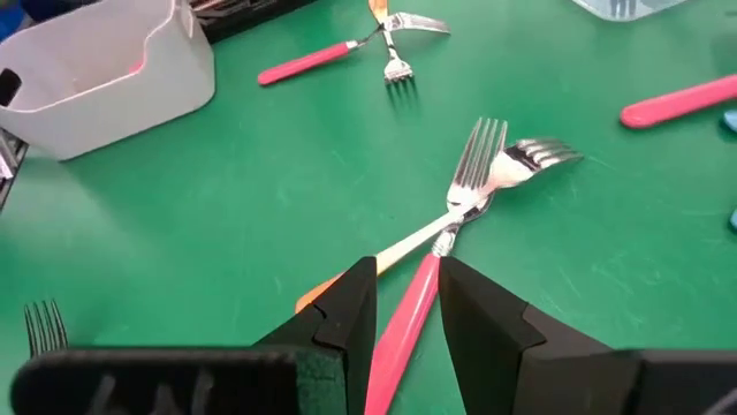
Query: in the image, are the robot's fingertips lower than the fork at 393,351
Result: no
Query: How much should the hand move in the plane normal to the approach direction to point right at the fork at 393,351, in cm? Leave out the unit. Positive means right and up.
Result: -0.1, -7.5
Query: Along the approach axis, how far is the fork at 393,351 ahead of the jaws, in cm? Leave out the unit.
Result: 5.3
